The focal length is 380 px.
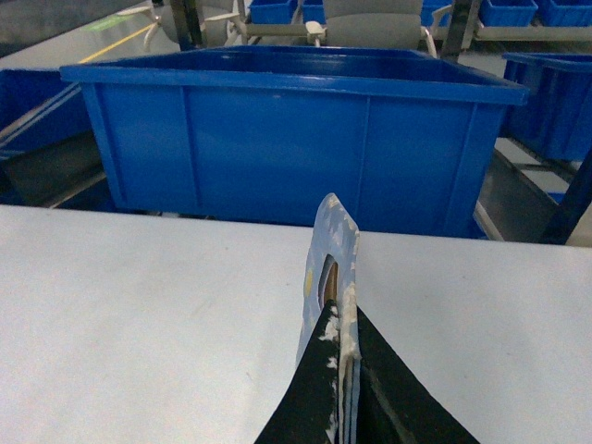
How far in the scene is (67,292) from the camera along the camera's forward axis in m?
0.31

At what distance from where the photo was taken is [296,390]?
67mm

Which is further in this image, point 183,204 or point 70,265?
point 183,204

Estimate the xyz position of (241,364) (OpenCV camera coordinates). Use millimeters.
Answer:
(-44, 94, 261)

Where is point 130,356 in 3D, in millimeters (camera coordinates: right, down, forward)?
(-124, 90, 266)

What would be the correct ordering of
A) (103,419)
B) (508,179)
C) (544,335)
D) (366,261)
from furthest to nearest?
1. (508,179)
2. (366,261)
3. (544,335)
4. (103,419)

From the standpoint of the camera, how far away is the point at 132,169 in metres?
0.45

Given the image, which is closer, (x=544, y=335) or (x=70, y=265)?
(x=544, y=335)

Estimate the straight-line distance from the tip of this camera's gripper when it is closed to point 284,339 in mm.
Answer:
188

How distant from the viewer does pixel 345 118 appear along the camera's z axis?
0.38m

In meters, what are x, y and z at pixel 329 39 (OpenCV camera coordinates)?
(0.104, -0.795, 1.542)

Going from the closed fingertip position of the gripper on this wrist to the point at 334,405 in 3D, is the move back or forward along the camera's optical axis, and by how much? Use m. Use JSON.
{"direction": "back", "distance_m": 0.035}

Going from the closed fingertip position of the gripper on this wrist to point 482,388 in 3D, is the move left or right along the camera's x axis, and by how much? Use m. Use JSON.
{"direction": "right", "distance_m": 0.110}

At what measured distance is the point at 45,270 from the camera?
33.3 cm

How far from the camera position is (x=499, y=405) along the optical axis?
0.786 ft

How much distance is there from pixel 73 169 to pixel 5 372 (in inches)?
16.77

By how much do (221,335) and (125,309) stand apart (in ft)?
0.28

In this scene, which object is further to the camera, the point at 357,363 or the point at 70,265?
the point at 70,265

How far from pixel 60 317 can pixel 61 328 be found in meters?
0.01

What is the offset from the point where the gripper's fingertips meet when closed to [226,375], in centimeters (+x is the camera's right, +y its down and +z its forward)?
(-6.2, 7.7, 15.5)

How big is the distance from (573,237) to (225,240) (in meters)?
0.33

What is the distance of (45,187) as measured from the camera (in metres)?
0.55

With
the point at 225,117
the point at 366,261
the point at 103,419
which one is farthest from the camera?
the point at 225,117

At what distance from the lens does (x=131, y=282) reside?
322 millimetres

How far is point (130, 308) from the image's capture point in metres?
0.30

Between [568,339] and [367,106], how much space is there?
0.26 metres

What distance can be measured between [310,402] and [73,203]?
2.053ft
